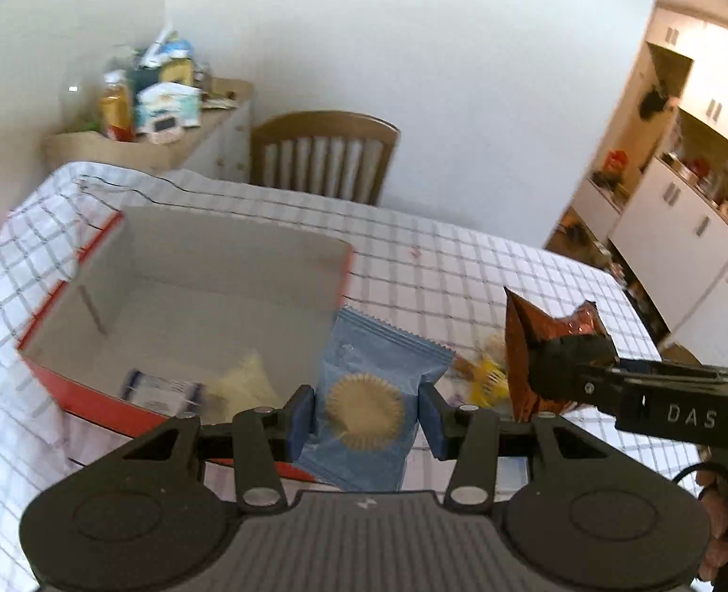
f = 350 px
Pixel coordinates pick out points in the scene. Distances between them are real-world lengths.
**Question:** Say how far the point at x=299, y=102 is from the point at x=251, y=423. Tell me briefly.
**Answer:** Just about 116.7 centimetres.

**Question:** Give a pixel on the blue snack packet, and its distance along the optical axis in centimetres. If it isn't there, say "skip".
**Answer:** x=370, y=395, 13.3 centimetres

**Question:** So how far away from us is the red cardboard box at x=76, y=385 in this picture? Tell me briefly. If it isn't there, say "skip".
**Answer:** Roughly 18.7 centimetres.

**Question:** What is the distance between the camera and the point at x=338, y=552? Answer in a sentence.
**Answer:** It's roughly 4.4 centimetres from the lens.

